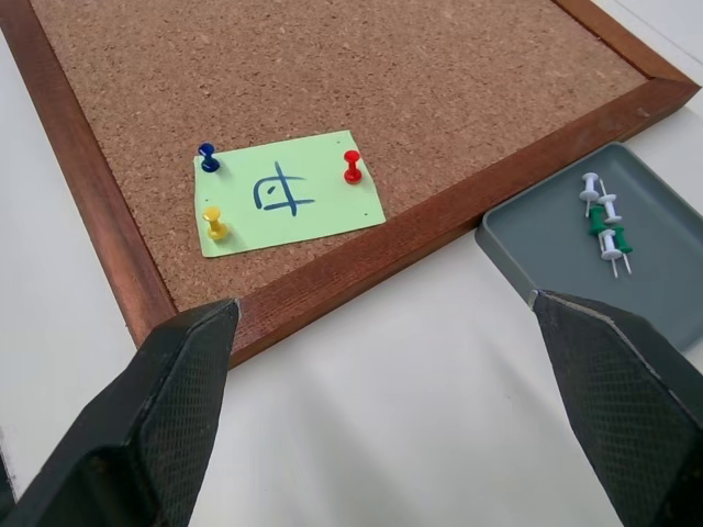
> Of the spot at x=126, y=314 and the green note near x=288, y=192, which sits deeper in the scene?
The green note near x=288, y=192
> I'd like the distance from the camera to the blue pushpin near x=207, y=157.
18.4 cm
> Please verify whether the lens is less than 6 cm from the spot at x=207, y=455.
Nope
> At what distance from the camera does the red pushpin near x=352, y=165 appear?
18.3 cm
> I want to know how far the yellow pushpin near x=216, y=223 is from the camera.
16.5 cm
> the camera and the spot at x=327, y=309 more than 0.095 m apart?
Yep
